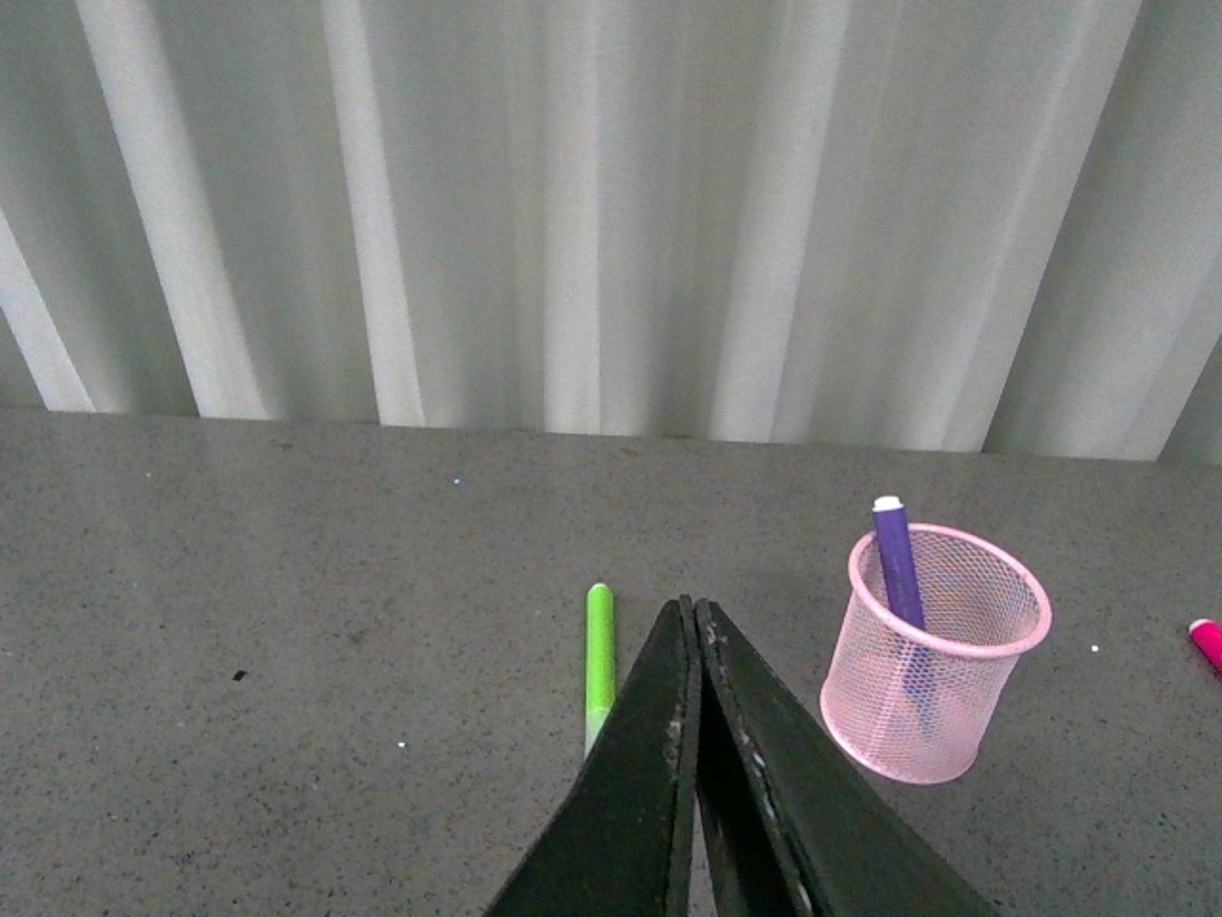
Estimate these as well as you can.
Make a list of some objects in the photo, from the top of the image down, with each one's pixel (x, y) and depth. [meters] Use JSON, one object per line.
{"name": "purple marker", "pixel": [894, 549], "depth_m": 0.373}
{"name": "green marker", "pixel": [600, 616], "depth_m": 0.450}
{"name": "pink marker", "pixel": [1207, 635], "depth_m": 0.464}
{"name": "pink mesh cup", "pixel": [909, 703], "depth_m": 0.351}

